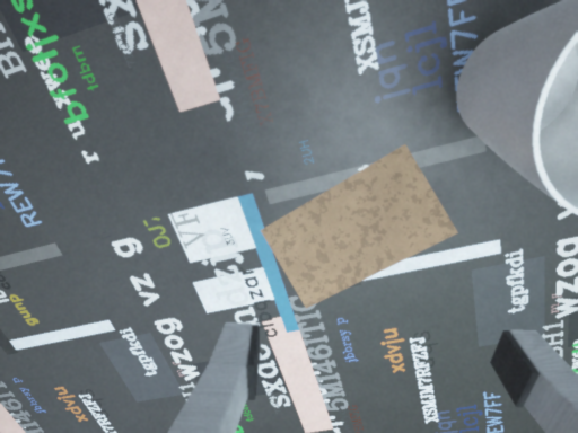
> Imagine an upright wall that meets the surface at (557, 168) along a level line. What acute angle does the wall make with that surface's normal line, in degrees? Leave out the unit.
83
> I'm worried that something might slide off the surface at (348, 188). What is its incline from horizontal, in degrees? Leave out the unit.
20
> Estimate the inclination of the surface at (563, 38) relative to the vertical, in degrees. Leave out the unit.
3
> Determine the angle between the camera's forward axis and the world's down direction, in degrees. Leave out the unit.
24
